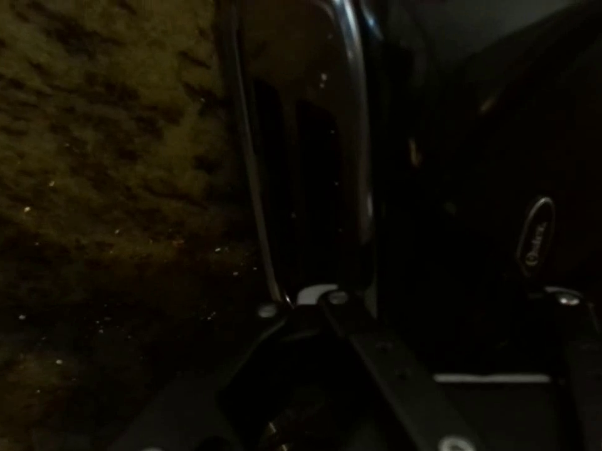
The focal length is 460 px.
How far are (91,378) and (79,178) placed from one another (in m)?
0.123

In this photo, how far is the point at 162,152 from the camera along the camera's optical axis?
0.832 ft

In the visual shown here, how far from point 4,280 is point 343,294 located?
19.3 cm

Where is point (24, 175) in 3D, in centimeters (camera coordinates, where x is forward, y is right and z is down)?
(22.5, -12.8, -2.3)

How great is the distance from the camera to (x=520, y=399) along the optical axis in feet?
0.285

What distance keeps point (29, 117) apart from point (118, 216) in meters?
0.062

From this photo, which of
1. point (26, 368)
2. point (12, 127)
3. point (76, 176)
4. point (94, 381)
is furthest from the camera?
point (94, 381)

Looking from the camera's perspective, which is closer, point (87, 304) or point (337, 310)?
point (337, 310)

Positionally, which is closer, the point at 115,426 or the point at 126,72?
the point at 126,72

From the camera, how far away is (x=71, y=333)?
0.874ft

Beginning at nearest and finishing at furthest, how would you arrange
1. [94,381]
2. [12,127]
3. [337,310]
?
[337,310] → [12,127] → [94,381]

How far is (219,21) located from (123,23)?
46 millimetres

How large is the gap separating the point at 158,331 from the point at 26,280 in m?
0.081

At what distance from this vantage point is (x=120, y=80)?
231mm

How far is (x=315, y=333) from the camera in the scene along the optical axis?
117mm

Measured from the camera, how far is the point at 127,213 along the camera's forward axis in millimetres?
257

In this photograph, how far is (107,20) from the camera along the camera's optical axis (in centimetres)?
21.8

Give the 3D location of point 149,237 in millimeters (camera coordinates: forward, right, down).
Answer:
(268, -85, 7)

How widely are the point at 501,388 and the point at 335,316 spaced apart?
0.138 feet

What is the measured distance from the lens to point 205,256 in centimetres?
29.2

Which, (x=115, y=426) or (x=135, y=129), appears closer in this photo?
(x=135, y=129)

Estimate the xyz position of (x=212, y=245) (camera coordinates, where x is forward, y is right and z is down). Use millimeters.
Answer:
(292, -54, 12)

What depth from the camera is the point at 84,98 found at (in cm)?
22.6
